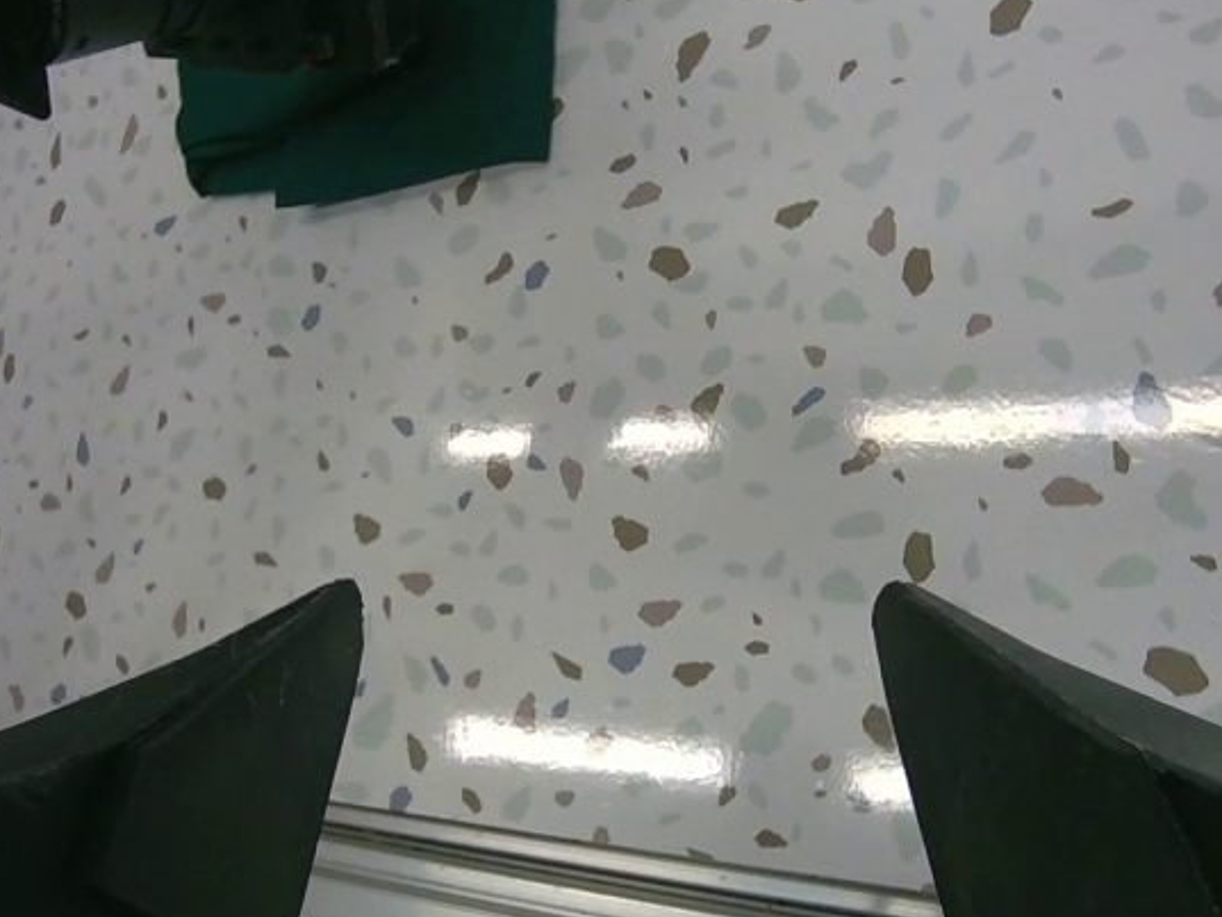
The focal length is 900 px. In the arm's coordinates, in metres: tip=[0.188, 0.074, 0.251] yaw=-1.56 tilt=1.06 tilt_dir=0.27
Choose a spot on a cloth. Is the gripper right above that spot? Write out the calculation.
Cloth: at (321, 137)
Going straight down, the gripper lands at: (868, 604)
Offset right in the image ~ -0.287 m
Offset up in the image ~ 0.259 m
Image right, in the arm's axes = (cos(yaw), sin(yaw)) = (cos(-1.56), sin(-1.56)) = (0.011, -1.000)
Image up, in the arm's axes = (-sin(yaw), cos(yaw)) = (1.000, 0.011)
Move = offset right * image right + offset up * image up = -0.287 * (0.011, -1.000) + 0.259 * (1.000, 0.011) = (0.256, 0.290) m
Target = tip + move = (0.188, 0.074) + (0.256, 0.290) = (0.444, 0.364) m
Length of the move = sqrt(0.256**2 + 0.290**2) = 0.387 m
Lined up (within 0.02 m)? 0.387 >= 0.02, so no
